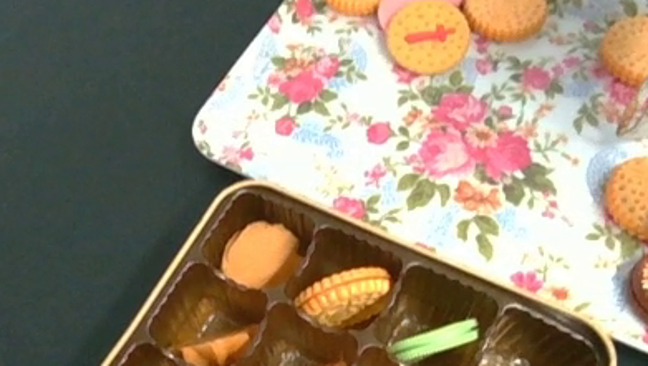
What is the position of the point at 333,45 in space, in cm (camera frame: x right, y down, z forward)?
(0.5, -8.5, 45.0)

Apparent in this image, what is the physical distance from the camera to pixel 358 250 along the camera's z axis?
0.323m

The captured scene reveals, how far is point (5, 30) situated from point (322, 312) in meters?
0.315

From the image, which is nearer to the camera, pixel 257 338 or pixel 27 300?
pixel 257 338

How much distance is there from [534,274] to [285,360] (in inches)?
5.20

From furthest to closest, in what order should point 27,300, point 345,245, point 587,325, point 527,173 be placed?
point 527,173
point 27,300
point 345,245
point 587,325

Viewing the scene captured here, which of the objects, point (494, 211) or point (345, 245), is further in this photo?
point (494, 211)

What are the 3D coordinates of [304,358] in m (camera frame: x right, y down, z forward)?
(-0.009, 0.077, 0.316)

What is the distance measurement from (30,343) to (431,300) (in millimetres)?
200

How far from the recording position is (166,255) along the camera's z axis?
37.6 centimetres

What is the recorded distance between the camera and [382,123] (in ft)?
1.363

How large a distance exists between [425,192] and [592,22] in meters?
0.161

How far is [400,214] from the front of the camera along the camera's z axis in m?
0.383

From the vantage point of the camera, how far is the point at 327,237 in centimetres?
32.7

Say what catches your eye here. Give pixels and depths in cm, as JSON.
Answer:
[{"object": "cookies", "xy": [428, 35], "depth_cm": 43.3}, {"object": "floral tray", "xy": [406, 158], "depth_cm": 40.2}]

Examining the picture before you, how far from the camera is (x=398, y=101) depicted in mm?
423

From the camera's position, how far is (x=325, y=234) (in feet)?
1.070

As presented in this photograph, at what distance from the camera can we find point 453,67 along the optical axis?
1.427 feet
